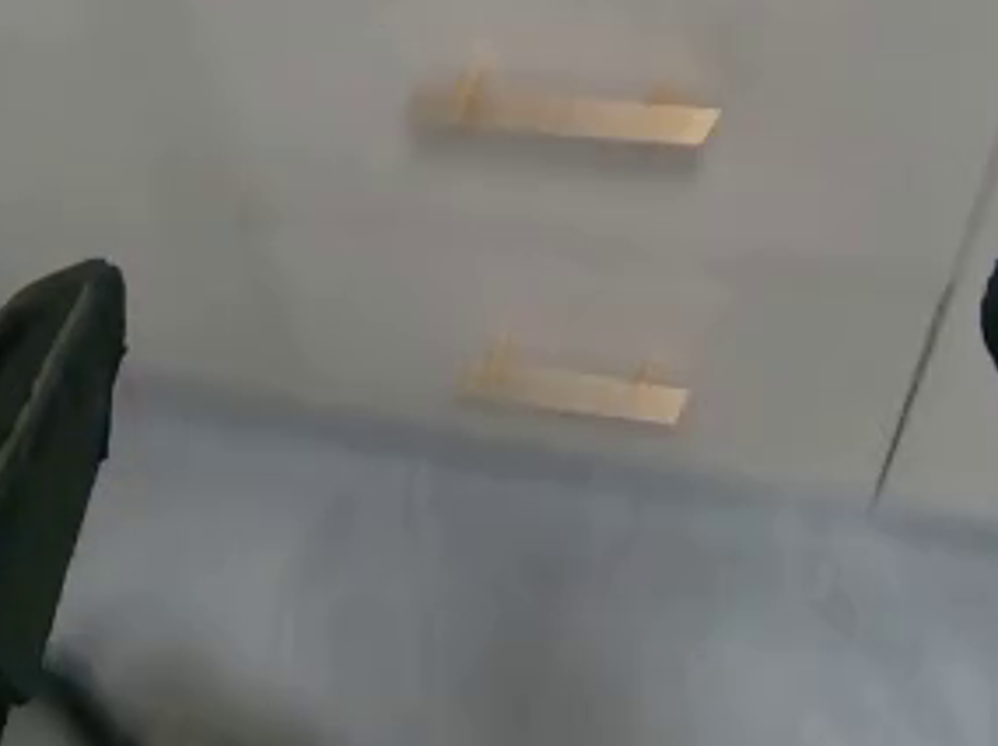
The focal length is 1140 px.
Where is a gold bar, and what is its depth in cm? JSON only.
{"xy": [558, 390], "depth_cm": 78.3}
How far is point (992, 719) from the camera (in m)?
0.760
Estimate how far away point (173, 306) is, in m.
0.837
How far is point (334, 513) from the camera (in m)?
0.908
